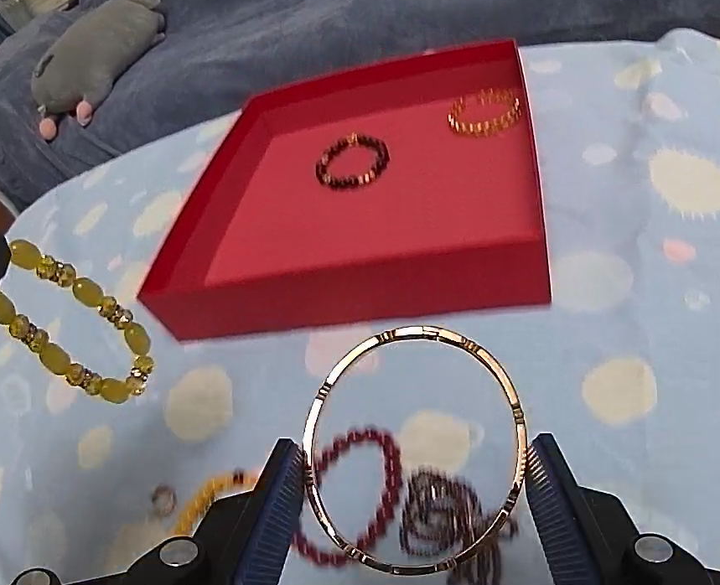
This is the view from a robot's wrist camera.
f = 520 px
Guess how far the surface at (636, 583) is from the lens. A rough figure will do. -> approx. 0.06 m
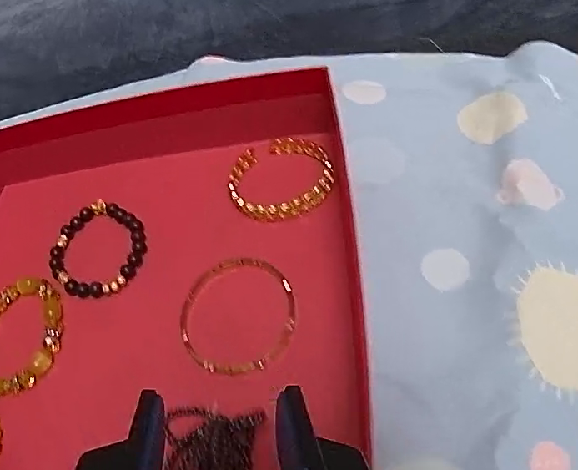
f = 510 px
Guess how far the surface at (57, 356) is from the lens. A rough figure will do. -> approx. 0.24 m
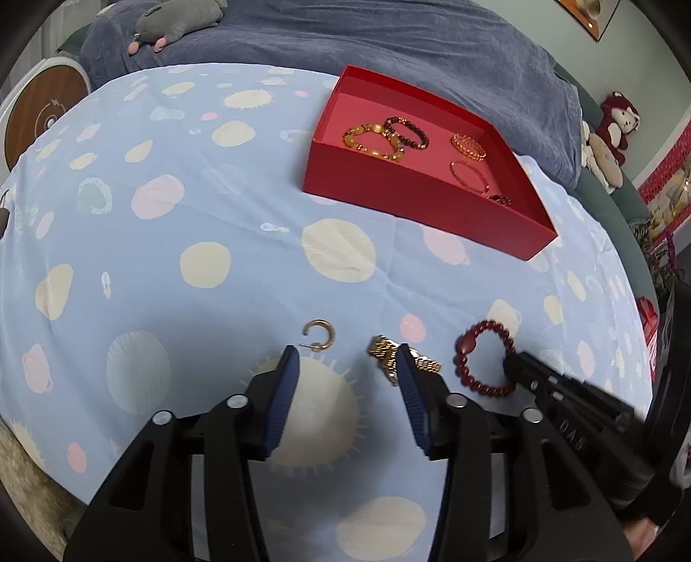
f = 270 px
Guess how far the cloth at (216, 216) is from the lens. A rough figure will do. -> approx. 0.17 m
